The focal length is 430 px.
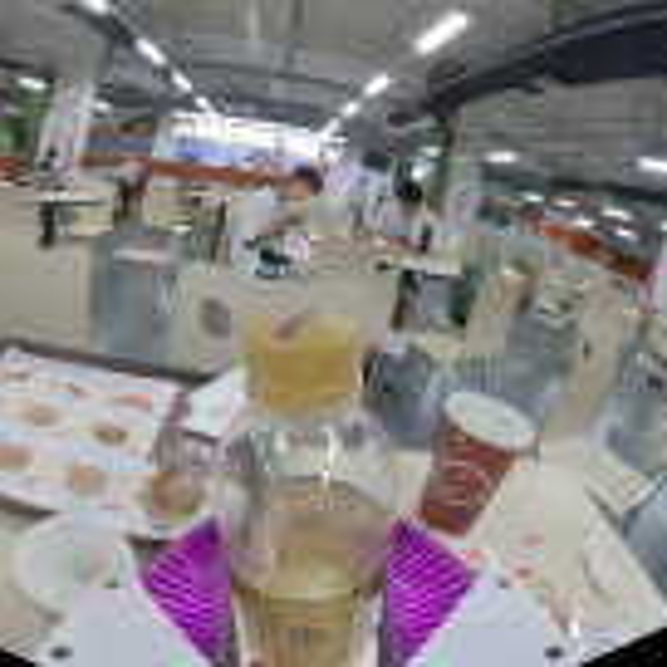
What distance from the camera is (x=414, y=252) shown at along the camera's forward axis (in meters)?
2.575

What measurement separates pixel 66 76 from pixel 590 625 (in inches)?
304.14

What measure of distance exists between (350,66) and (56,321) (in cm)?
673.7

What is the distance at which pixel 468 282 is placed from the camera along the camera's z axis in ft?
7.552

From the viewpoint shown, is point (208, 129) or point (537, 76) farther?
point (208, 129)

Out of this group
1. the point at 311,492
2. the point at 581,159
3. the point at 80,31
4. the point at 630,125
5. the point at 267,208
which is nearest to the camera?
the point at 311,492

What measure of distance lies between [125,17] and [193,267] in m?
4.861

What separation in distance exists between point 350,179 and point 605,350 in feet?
20.845

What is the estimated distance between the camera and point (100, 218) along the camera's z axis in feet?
10.217

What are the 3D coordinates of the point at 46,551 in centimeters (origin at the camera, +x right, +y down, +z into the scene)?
(-17.9, 13.6, 19.6)

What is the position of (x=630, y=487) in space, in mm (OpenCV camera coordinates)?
(980, 487, 1073)

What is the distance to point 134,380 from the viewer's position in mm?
496

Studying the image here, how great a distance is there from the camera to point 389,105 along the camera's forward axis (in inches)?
275.00

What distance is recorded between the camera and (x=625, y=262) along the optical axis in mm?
6622

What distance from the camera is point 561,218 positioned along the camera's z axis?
6.917 metres

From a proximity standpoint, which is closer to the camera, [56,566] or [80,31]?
[56,566]

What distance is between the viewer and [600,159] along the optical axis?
5.635 metres

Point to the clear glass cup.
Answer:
(306, 355)
